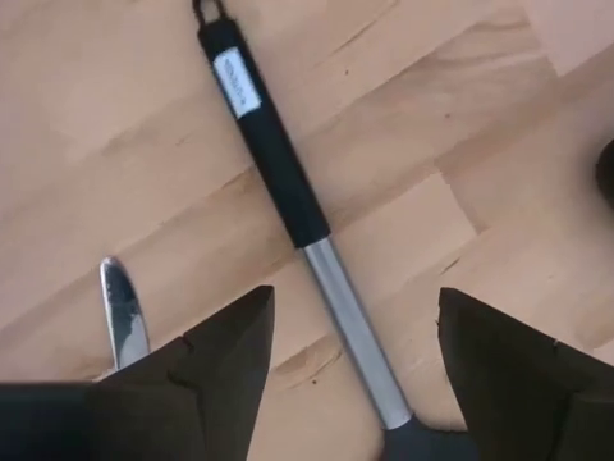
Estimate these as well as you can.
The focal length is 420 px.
Q: Turned a quarter turn clockwise, would the silver shaft located at (340,295) sit above the black utensil handle located at (223,44) in the picture?
A) no B) yes
A: A
Q: Is it untrue that the silver shaft located at (340,295) is not right of the black utensil handle located at (223,44)?
A) yes B) no
A: A
Q: If the picture were mirrored top-to-bottom, would the silver shaft located at (340,295) then sit nearer the bottom edge than the black utensil handle located at (223,44)?
A) yes B) no
A: B
